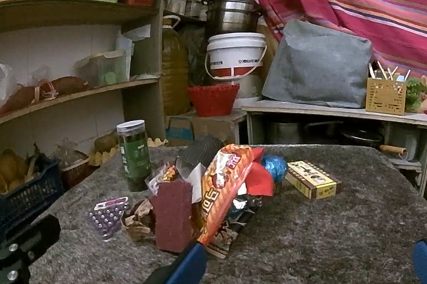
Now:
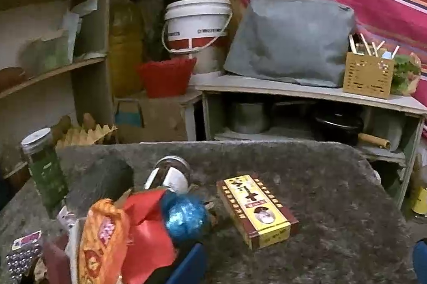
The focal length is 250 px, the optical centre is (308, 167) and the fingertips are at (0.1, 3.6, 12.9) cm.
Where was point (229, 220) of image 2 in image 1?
[292, 186]
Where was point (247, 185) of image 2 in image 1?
[303, 165]
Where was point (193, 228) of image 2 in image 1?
[280, 172]
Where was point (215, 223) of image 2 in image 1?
[284, 184]
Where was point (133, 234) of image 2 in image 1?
[250, 165]
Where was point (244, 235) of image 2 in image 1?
[305, 190]
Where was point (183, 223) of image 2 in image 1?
[274, 168]
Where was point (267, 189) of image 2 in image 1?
[317, 167]
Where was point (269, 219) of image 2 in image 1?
[321, 180]
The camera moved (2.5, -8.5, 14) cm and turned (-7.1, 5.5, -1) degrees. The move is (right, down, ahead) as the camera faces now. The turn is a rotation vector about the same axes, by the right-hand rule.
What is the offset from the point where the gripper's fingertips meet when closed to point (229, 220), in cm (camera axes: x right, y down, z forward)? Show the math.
In image 1: (292, 186)
Lens distortion: small
With the camera's turn undone = (292, 186) rotated by (7.1, -5.5, 1) degrees = (268, 154)
Shift in y = 154 − 220 = -66 px
Pixels from centre = 154 − 167 = -13 px
Depth = (focal length × move down − pixels from centre × move ahead) ÷ shift = (250 × (-8.5) − (-13) × 14) ÷ (-66) = (-2125 − (-182)) ÷ (-66) = -1943 ÷ (-66) = 29.4 cm
Right of the camera ≈ -9.8 cm
Down from the camera ≈ 6.6 cm
Offset = (right, down, depth) − fingertips = (-9.8, 6.6, 29.4) − (0.1, 3.6, 12.9) = (-9.9, 3.0, 16.5) cm
Would closing now pinch that exact spot? no
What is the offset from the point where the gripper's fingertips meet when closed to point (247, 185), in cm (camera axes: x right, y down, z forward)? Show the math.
In image 1: (303, 165)
Lens distortion: small
With the camera's turn undone = (303, 165) rotated by (7.1, -5.5, 1) degrees = (279, 133)
Shift in y = 133 − 185 = -52 px
Pixels from centre = 133 − 167 = -34 px
Depth = (focal length × move down − pixels from centre × move ahead) ÷ shift = (250 × (-8.5) − (-34) × 14) ÷ (-52) = (-2125 − (-476)) ÷ (-52) = -1649 ÷ (-52) = 31.7 cm
Right of the camera = (x − centre x) × depth ÷ focal length = (247 − 308) × 31.7 ÷ 250 = -7.7 cm
Down from the camera = (y − centre y) × depth ÷ focal length = (185 − 167) × 31.7 ÷ 250 = 2.3 cm
Offset = (right, down, depth) − fingertips = (-7.7, 2.3, 31.7) − (0.1, 3.6, 12.9) = (-7.8, -1.3, 18.8) cm
Would closing now pinch that exact spot? no
